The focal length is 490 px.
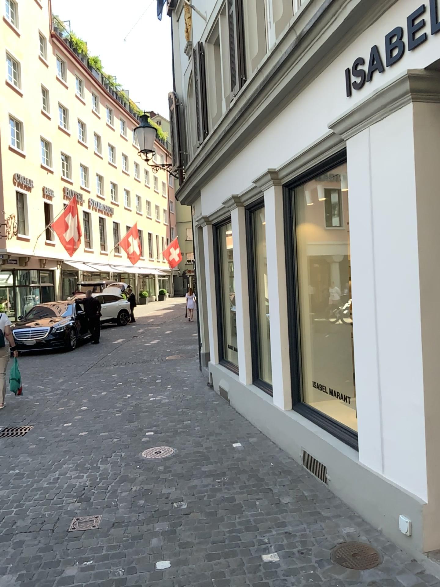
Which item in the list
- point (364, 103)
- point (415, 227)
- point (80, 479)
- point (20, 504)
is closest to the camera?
point (415, 227)

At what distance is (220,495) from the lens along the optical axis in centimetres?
378

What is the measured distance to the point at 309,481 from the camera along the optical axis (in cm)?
394

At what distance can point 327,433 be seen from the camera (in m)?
3.86

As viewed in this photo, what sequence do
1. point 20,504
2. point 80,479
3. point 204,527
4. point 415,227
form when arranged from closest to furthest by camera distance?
point 415,227
point 204,527
point 20,504
point 80,479

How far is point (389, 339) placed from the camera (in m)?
2.97

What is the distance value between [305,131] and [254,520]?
116 inches

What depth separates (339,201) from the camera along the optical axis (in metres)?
4.74

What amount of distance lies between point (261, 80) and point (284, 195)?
105 cm

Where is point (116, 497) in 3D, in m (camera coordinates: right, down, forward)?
(-0.82, 1.63, 3.88)

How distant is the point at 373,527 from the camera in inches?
124

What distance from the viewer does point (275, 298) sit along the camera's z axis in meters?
4.88

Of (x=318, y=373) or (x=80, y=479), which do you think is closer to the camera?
(x=80, y=479)

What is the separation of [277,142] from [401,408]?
2688 mm

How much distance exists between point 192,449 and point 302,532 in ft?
6.32

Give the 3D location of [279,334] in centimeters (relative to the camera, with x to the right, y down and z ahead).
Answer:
(58, 42, 484)

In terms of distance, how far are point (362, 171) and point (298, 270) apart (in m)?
1.80

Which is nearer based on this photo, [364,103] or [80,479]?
[364,103]

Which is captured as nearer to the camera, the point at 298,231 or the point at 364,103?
the point at 364,103

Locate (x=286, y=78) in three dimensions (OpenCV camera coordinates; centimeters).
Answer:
(51, -166, 382)

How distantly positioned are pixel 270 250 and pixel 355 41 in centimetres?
212

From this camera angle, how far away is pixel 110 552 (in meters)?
3.08

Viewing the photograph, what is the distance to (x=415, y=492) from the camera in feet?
8.97
